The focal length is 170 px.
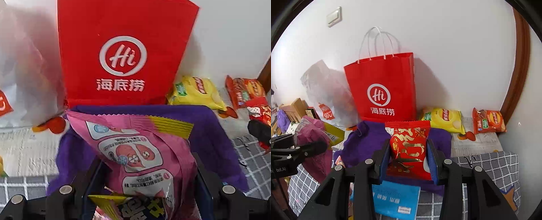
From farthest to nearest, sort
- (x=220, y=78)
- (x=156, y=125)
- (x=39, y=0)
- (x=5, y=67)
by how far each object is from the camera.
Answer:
(x=220, y=78)
(x=39, y=0)
(x=5, y=67)
(x=156, y=125)

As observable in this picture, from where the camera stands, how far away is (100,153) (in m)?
0.093

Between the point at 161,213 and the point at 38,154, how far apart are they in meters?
0.308

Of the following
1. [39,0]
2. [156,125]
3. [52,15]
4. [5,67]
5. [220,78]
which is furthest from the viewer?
[220,78]

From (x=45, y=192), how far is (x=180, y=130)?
26.0cm

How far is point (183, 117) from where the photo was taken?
40.9 centimetres

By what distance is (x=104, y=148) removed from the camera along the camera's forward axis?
92 millimetres

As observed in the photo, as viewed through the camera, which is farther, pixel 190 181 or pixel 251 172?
pixel 251 172

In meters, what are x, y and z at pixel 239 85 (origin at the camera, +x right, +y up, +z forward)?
(0.345, 0.084, 0.505)

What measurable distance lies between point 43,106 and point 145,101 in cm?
22.4

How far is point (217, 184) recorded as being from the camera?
0.248 feet

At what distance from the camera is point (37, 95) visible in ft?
0.981

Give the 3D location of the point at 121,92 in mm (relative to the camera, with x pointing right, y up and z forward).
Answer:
(-29, 36, 363)

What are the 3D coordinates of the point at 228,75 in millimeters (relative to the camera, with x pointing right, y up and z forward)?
(324, 122, 540)

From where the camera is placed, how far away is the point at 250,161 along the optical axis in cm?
34.9

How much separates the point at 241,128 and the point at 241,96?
0.399 ft

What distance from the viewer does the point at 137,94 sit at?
374 mm

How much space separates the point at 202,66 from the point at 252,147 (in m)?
0.281

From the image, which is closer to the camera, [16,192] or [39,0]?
[16,192]

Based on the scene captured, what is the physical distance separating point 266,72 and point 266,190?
1.524 feet

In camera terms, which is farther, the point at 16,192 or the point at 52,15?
the point at 52,15

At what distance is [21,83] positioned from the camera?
0.827ft

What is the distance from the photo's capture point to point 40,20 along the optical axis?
29.6 centimetres
